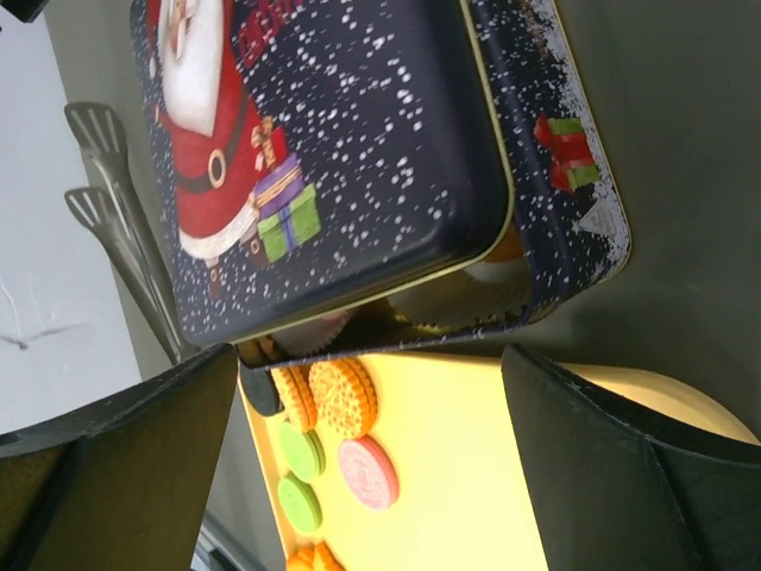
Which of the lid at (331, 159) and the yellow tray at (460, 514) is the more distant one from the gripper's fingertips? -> yellow tray
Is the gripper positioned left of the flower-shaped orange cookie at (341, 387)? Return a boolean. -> False
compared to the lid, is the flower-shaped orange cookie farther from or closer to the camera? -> farther
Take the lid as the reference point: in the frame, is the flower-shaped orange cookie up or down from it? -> down
